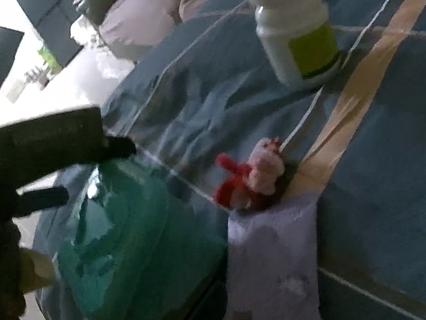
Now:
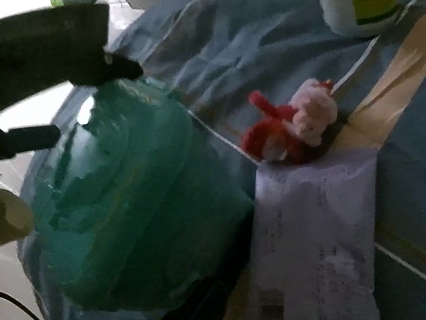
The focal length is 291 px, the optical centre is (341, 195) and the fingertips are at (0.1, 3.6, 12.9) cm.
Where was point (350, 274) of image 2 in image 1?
[299, 295]
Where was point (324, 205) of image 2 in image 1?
[278, 242]
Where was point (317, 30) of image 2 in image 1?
[272, 87]
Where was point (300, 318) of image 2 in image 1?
out of view
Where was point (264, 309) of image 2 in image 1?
out of view
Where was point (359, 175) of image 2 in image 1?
[302, 216]
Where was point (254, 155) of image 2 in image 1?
[225, 206]
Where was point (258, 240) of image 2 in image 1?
[231, 273]
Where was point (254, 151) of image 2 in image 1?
[224, 203]
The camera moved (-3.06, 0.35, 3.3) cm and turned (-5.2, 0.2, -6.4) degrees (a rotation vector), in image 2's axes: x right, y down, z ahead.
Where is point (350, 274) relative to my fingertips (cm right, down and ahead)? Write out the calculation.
Match in image 1: (299, 295)
Lens distortion: small
Corrected for the turn = (299, 295) rotated by (5.2, -0.2, 6.4) degrees = (290, 261)
Disparity in x = 290 − 350 = -60 px
Pixels from centre = 290 − 341 = -51 px
Depth = (focal length × move right − pixels from centre × move ahead) ÷ disparity = (291 × (-3.06) − (-51) × 3.3) ÷ (-60) = (-890.46 − (-168.3)) ÷ (-60) = -722.16 ÷ (-60) = 12.0 cm
Right of the camera = (x − centre x) × depth ÷ focal length = (350 − 341) × 12.0 ÷ 291 = 0.4 cm
Down from the camera = (y − centre y) × depth ÷ focal length = (274 − 195) × 12.0 ÷ 291 = 3.3 cm
From the fingertips = (right, down, depth) − fingertips = (0.4, 3.3, 12.0) − (0.1, 3.6, 12.9) = (0.3, -0.3, -0.9) cm
Between the fingers? yes
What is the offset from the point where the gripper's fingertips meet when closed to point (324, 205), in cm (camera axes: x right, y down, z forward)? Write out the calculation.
Match in image 1: (278, 242)
Lens distortion: small
Corrected for the turn = (278, 242) rotated by (5.2, -0.2, 6.4) degrees = (274, 208)
Disparity in x = 274 − 324 = -50 px
Pixels from centre = 274 − 341 = -67 px
Depth = (focal length × move right − pixels from centre × move ahead) ÷ disparity = (291 × (-3.06) − (-67) × 3.3) ÷ (-50) = (-890.46 − (-221.1)) ÷ (-50) = -669.36 ÷ (-50) = 13.4 cm
Right of the camera = (x − centre x) × depth ÷ focal length = (324 − 341) × 13.4 ÷ 291 = -0.8 cm
Down from the camera = (y − centre y) × depth ÷ focal length = (205 − 195) × 13.4 ÷ 291 = 0.5 cm
From the fingertips = (right, down, depth) − fingertips = (-0.8, 0.5, 13.4) − (0.1, 3.6, 12.9) = (-0.9, -3.1, 0.5) cm
Between the fingers? no
